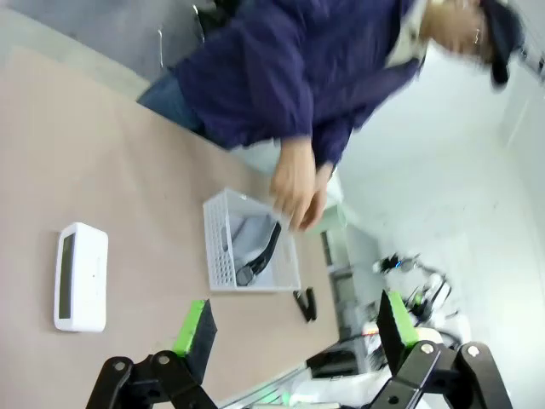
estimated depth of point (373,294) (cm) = 197.7
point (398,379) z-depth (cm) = 7.5
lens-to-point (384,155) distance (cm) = 311.7
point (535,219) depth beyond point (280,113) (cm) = 149.4
